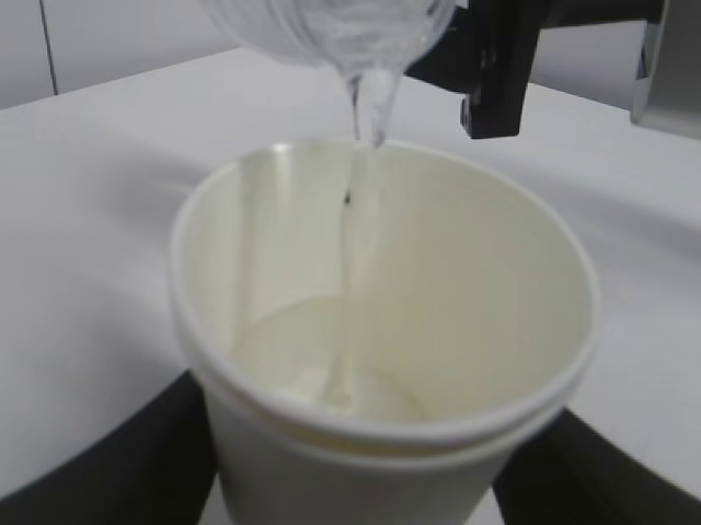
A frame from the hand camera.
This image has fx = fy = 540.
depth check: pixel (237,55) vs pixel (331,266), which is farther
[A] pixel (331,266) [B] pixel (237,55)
[B]
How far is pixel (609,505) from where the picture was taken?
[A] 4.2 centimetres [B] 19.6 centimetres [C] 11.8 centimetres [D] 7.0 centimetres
[D]
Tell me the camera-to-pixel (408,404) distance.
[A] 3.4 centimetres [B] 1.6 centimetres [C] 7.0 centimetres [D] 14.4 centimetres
[D]
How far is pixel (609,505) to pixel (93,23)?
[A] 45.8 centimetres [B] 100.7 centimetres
[A]
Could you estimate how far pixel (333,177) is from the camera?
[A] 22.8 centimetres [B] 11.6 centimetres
[B]
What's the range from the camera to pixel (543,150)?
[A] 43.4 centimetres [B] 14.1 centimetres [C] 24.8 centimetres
[A]
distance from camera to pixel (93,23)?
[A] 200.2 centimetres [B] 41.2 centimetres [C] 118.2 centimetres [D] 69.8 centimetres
[B]
